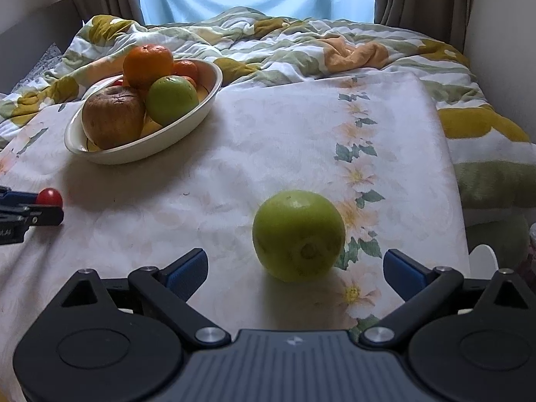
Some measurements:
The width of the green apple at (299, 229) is 50 millimeters.
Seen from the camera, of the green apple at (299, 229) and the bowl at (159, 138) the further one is the bowl.
